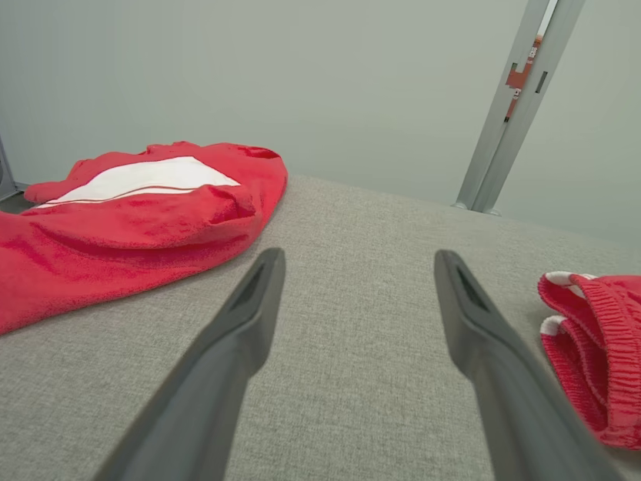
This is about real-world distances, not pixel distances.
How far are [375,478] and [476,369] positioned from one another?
0.125m

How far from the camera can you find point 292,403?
7.67 inches

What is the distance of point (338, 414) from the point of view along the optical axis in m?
0.192

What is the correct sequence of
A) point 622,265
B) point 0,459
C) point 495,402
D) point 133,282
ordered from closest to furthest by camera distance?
point 495,402 < point 0,459 < point 133,282 < point 622,265

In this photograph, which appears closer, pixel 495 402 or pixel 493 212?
pixel 495 402

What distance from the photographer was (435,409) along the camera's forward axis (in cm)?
19.9

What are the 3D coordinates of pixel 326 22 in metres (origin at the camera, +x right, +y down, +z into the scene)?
(0.010, -0.351, 0.600)

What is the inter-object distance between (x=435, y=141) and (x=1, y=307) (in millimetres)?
636

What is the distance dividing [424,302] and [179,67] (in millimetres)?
629

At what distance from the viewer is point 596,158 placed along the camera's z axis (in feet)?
2.075

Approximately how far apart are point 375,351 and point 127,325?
14.7 cm

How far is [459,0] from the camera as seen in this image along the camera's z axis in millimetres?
552

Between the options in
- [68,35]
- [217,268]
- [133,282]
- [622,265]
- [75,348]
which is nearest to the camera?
[75,348]

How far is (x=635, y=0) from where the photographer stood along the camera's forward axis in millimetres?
506

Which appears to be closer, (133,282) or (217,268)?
(133,282)

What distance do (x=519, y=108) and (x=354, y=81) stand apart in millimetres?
288

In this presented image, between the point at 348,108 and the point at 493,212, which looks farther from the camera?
the point at 493,212

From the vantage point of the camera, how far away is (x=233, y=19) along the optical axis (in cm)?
62.2

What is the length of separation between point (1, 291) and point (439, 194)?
66.3cm

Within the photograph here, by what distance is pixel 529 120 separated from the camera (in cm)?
62.5

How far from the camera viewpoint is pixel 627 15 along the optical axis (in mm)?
517

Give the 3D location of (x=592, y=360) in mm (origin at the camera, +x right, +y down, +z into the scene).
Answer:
(160, 71, 207)

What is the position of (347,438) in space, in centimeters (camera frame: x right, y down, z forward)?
(1.3, 9.7, 18.2)
